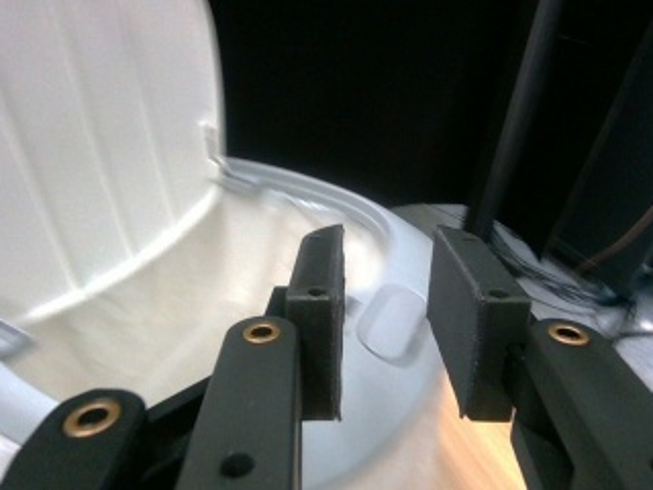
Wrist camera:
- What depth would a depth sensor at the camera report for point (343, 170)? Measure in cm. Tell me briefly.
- From the lens, point (343, 170) is about 141 cm away.
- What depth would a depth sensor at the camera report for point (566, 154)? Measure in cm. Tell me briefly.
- From the lens, point (566, 154) is about 132 cm away.
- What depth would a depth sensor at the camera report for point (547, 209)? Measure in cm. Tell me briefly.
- From the lens, point (547, 209) is about 144 cm away.
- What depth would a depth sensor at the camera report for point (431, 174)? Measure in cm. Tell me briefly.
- From the lens, point (431, 174) is about 156 cm away.
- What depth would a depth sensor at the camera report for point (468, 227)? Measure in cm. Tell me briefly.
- From the lens, point (468, 227) is about 159 cm away.
